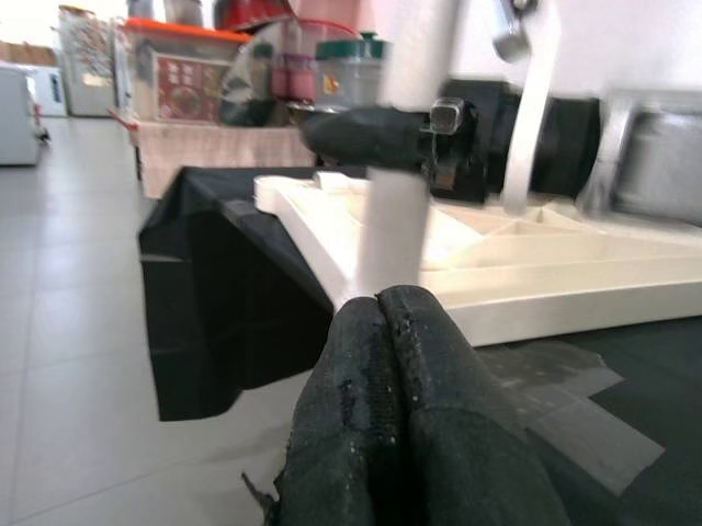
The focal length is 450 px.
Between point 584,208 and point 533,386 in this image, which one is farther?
point 533,386

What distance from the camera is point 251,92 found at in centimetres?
134.7

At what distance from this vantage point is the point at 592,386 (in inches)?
11.12

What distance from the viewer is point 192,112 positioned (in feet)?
4.172

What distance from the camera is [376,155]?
22.8 cm

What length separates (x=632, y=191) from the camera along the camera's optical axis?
178mm

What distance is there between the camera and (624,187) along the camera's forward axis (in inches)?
7.07

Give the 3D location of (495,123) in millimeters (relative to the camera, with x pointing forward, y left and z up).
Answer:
(193, -61, 61)

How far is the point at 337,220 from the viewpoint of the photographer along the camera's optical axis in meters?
0.421

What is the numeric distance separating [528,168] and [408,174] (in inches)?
2.36

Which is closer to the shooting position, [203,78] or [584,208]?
[584,208]

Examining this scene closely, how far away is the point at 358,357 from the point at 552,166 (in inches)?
6.06

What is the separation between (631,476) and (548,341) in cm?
11.8

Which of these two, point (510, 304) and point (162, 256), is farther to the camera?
point (162, 256)

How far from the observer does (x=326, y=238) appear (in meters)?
0.358

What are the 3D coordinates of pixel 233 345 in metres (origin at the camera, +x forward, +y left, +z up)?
(0.854, 0.233, -0.159)

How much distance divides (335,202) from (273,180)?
92 mm

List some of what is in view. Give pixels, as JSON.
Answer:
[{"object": "upright leg", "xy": [395, 219]}]
